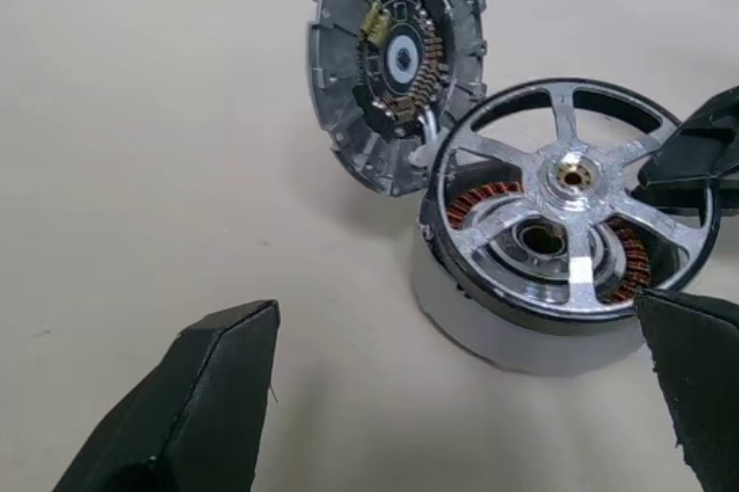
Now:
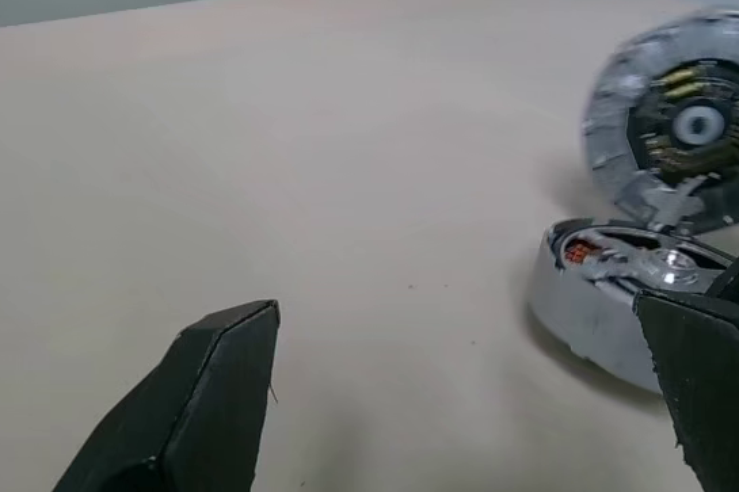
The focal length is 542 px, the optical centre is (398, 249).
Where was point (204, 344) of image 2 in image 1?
on the gripper
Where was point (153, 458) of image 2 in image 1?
on the gripper
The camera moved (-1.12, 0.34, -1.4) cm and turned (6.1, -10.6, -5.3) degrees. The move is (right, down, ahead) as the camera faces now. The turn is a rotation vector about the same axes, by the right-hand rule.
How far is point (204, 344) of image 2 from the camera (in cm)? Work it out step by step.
Match in image 1: it moves with the camera, so can't triangulate
Estimated depth ≈ 7.6 cm
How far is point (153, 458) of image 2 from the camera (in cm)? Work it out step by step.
Match in image 1: it moves with the camera, so can't triangulate
Estimated depth ≈ 5.8 cm
